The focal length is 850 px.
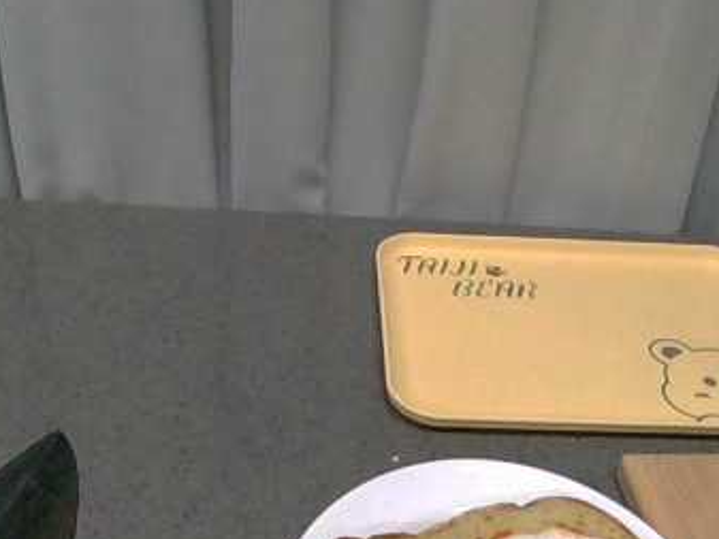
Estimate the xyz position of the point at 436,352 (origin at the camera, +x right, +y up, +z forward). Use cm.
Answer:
(5.3, -5.7, 58.4)

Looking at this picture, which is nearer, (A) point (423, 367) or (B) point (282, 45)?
(A) point (423, 367)

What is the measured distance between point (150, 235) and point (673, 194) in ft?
1.484

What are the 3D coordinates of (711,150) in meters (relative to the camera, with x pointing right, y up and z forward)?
(0.307, 0.104, 0.748)

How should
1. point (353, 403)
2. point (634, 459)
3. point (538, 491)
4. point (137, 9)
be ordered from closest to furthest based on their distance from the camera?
1. point (538, 491)
2. point (634, 459)
3. point (353, 403)
4. point (137, 9)

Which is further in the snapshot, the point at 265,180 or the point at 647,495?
the point at 265,180

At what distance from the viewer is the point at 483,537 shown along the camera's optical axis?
0.363 meters

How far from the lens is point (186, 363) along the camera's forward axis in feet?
1.836

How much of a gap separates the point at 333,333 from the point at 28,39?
1.114ft

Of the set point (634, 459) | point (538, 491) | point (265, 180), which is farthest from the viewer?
point (265, 180)

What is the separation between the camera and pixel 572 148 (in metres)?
0.723

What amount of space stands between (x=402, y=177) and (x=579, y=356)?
22.8cm

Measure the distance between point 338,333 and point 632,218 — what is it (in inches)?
12.49

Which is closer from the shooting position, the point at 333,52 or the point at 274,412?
the point at 274,412

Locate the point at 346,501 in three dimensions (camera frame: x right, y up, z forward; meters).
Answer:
(-0.006, -0.114, 0.412)

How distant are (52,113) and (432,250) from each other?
1.098 ft

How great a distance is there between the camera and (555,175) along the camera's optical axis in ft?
2.416

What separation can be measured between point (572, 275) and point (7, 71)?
485 mm

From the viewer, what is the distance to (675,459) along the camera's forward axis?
492mm

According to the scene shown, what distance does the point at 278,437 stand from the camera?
1.643ft

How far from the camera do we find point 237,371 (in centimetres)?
55.4

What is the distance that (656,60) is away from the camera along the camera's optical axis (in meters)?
0.681

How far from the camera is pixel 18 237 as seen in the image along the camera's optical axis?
0.689 m
